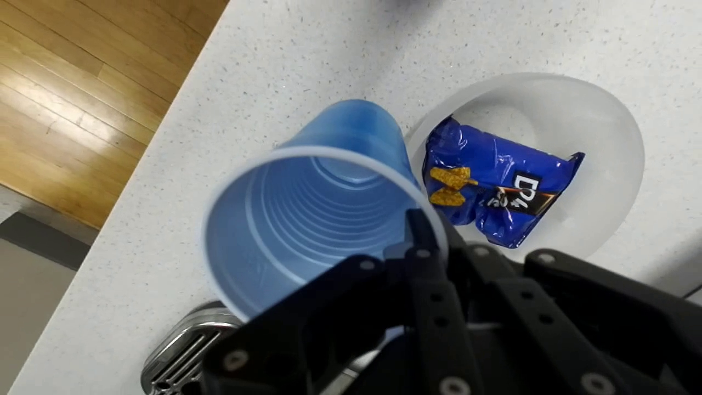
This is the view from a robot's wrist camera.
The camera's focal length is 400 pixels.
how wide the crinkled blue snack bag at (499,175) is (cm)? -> 12.2
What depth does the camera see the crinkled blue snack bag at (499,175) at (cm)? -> 35.7
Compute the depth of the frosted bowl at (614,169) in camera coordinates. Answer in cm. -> 39.5
